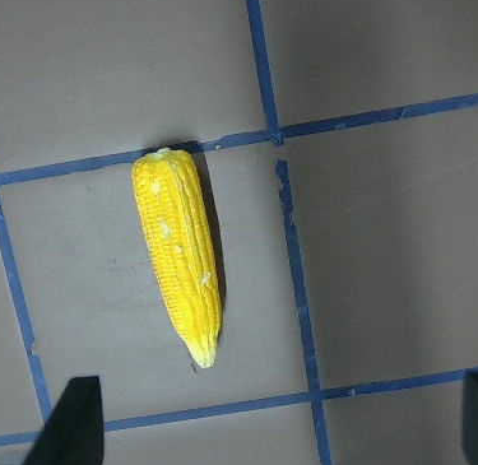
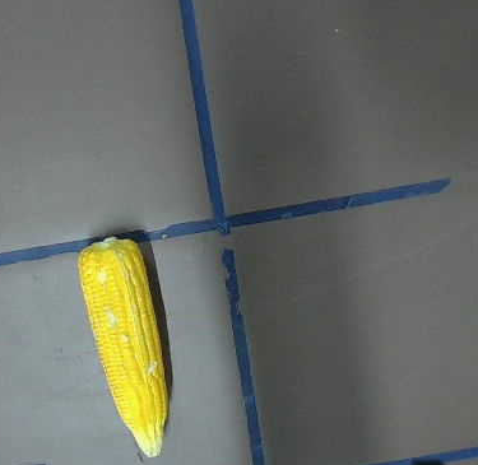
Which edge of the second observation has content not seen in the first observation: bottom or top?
Top.
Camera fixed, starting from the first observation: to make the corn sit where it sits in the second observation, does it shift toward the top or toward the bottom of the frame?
Toward the bottom.
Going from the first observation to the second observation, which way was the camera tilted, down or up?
Up.
